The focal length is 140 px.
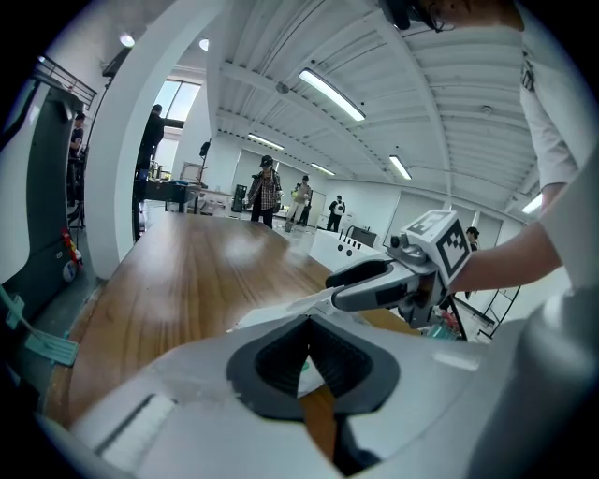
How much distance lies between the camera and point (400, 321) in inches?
11.67

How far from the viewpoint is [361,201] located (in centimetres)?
462.6

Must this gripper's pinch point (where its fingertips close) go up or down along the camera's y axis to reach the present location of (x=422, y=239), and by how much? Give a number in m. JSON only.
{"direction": "up", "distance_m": 0.056}

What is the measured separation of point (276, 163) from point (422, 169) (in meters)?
4.403

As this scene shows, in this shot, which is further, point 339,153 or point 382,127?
point 339,153

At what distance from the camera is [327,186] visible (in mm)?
4907

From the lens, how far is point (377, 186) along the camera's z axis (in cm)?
426.0

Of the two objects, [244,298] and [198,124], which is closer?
[244,298]

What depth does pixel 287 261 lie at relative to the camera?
474 mm

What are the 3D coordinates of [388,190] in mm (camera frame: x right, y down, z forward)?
(2779, -1648, 4016)

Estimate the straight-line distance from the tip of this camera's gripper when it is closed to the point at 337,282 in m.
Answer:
0.105

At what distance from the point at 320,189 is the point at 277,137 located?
7.249 feet

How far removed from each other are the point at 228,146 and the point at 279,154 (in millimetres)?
1868

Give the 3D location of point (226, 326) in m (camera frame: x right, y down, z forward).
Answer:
(-0.115, 0.129, 0.181)

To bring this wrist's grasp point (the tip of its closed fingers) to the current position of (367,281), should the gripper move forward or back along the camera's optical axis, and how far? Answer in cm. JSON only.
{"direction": "forward", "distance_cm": 4.8}

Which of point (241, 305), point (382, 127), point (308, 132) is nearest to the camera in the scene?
point (241, 305)

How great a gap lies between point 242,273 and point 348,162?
5003mm

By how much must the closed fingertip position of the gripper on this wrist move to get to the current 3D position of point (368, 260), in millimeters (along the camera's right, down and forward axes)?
(95, -23, 99)

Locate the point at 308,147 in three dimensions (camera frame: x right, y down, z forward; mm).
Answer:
(177, -2965, 3974)

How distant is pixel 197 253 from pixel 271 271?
217mm

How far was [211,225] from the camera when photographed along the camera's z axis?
0.581 m

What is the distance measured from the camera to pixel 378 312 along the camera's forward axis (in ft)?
1.055

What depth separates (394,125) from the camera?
1.847 meters

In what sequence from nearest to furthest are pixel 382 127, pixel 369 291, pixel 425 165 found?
pixel 369 291, pixel 382 127, pixel 425 165

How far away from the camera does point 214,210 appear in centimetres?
395.1

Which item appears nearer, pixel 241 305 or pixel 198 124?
pixel 241 305

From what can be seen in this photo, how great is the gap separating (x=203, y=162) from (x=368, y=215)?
4.700 meters
